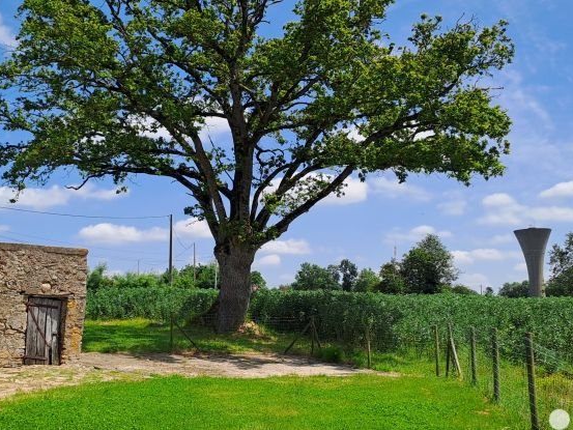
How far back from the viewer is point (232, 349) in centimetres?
2143

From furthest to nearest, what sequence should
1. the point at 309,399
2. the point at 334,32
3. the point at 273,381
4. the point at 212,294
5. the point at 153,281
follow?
the point at 153,281, the point at 212,294, the point at 334,32, the point at 273,381, the point at 309,399

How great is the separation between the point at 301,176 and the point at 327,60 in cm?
511

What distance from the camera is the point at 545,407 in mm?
9621

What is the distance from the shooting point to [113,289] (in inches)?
1577

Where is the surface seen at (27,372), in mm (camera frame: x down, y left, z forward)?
(3537, 5807, 14449)

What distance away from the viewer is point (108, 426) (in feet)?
29.2

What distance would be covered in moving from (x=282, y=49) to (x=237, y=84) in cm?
279

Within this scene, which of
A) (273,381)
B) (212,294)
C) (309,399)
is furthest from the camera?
(212,294)

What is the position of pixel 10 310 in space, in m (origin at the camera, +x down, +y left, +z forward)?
(2.27, 6.55, 15.28)

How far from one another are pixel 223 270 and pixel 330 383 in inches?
416

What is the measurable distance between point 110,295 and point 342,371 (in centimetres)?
2467

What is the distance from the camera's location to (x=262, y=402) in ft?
37.1

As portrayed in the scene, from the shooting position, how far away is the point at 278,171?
2441 centimetres

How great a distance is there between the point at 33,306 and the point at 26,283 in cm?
65

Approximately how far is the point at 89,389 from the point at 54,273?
15.3 feet

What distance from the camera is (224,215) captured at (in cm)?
2312

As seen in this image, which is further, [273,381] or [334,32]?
[334,32]

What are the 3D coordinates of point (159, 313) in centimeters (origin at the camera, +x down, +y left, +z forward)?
(538, 697, 3580)

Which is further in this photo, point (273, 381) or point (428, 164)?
point (428, 164)

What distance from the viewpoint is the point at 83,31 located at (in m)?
18.7

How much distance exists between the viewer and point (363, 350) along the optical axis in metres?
20.8

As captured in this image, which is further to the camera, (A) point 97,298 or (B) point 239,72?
(A) point 97,298
